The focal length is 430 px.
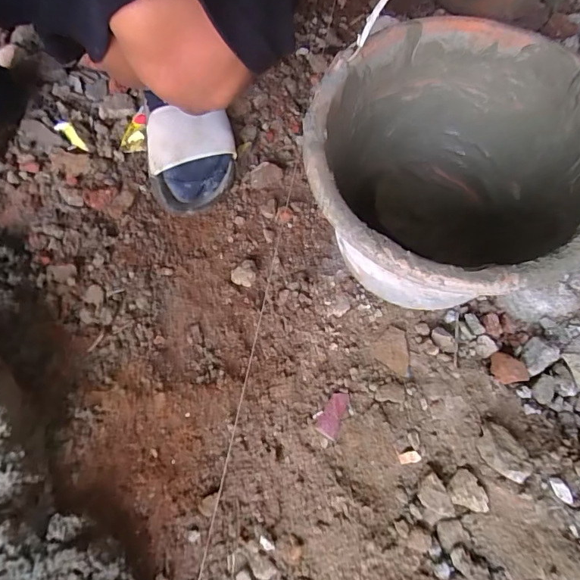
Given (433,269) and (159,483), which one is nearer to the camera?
(433,269)

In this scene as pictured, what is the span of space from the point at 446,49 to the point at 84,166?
46.2 cm

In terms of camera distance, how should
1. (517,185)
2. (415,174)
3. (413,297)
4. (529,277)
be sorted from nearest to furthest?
(529,277) → (413,297) → (517,185) → (415,174)

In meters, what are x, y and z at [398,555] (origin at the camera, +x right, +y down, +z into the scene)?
(0.096, 0.233, 0.397)

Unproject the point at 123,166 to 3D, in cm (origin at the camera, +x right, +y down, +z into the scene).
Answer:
(-22.6, -17.0, 57.3)

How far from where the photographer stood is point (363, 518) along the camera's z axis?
15.82 inches

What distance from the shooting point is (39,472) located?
409 millimetres

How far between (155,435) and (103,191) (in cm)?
29.9

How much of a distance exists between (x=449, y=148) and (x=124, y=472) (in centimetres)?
50.0

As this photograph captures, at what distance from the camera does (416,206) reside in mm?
531

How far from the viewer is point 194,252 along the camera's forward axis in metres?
0.535

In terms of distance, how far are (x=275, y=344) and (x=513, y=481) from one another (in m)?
0.265

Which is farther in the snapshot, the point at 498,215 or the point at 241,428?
the point at 498,215

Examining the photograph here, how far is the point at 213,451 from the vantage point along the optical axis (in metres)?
0.440

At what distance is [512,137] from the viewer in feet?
1.473

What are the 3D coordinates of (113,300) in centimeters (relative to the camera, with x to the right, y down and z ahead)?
(-20.2, 1.0, 49.7)

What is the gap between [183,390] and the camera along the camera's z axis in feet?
1.516

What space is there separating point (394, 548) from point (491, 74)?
0.471 m

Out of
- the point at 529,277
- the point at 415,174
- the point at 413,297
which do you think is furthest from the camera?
the point at 415,174

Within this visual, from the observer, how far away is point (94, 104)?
0.625 meters

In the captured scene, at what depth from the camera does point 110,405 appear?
17.73 inches

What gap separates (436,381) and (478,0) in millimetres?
605

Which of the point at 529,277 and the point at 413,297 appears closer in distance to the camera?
the point at 529,277
